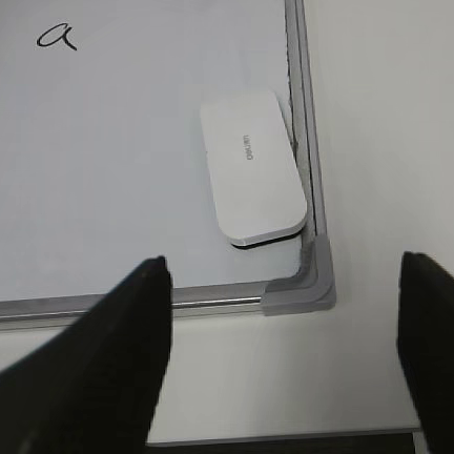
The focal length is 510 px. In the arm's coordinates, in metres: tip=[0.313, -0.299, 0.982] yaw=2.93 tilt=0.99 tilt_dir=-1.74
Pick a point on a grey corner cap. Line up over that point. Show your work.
Grey corner cap: pixel (306, 288)
Where the gripper would land: (303, 420)
Error right in the picture ≈ 0.005 m
Error up in the picture ≈ 0.075 m
Picture right, in the arm's axes = (cos(yaw), sin(yaw)) = (cos(2.93), sin(2.93)) = (-0.978, 0.210)
Picture up, in the arm's axes = (-sin(yaw), cos(yaw)) = (-0.210, -0.978)
Move = error right × picture right + error up × picture up = 0.005 × (-0.978, 0.210) + 0.075 × (-0.210, -0.978) = (-0.021, -0.072) m
Target = tip + move = (0.313, -0.299) + (-0.021, -0.072) = (0.292, -0.371) m
Distance to move = √((-0.021)² + (-0.072)²) = 0.075 m
Lined up already (within 0.02 m)? 0.075 ≥ 0.02, so no
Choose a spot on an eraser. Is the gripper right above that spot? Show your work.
Eraser: pixel (251, 169)
Where the gripper would land: (303, 420)
Error right in the picture ≈ -0.031 m
Error up in the picture ≈ 0.169 m
Picture right, in the arm's axes = (cos(yaw), sin(yaw)) = (cos(2.93), sin(2.93)) = (-0.978, 0.210)
Picture up, in the arm's axes = (-sin(yaw), cos(yaw)) = (-0.210, -0.978)
Move = error right × picture right + error up × picture up = -0.031 × (-0.978, 0.210) + 0.169 × (-0.210, -0.978) = (-0.005, -0.172) m
Target = tip + move = (0.313, -0.299) + (-0.005, -0.172) = (0.308, -0.471) m
Distance to move = √((-0.005)² + (-0.172)²) = 0.172 m
Lined up (within 0.02 m)? 0.172 ≥ 0.02, so no
